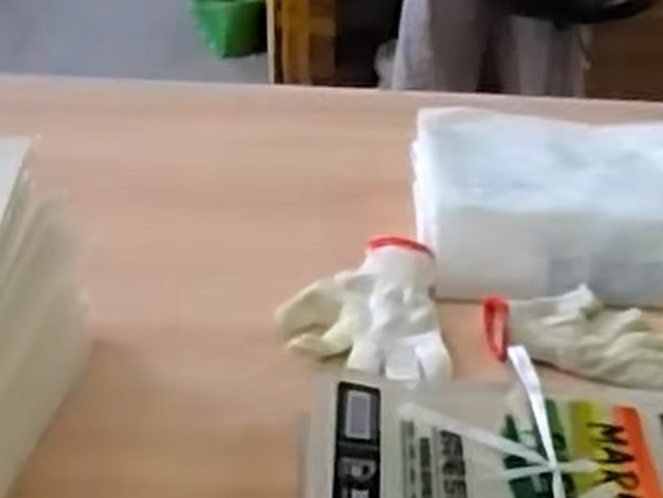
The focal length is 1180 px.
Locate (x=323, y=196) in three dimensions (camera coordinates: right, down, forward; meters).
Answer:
(-0.008, -0.054, 1.227)

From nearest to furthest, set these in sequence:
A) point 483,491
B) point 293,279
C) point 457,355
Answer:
point 483,491 < point 457,355 < point 293,279

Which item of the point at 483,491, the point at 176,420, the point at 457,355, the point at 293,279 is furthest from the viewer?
the point at 293,279

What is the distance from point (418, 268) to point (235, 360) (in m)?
0.183

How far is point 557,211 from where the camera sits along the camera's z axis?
1038 mm

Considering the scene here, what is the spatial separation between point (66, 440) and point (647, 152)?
0.656 meters

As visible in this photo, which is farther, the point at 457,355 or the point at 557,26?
the point at 557,26

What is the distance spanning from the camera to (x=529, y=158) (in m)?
1.148

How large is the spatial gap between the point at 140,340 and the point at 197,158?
1.236 feet

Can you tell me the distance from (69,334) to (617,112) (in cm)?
72.2

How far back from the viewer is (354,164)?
1.292 m

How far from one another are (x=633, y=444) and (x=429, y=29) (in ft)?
5.528

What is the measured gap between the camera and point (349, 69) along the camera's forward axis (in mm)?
2883

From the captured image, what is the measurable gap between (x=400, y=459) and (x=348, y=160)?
559 mm

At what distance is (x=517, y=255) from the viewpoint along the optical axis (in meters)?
1.027

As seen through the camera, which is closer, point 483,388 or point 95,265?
point 483,388

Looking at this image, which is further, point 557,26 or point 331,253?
point 557,26

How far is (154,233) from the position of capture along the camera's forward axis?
1.114 meters

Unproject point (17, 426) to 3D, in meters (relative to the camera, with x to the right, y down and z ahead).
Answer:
(-0.204, 0.115, 0.772)

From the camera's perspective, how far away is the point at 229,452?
84.1cm

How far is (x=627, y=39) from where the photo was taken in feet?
8.985

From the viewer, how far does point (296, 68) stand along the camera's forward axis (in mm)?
2882

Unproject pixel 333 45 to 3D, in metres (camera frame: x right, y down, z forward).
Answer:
(0.004, -0.483, 2.836)
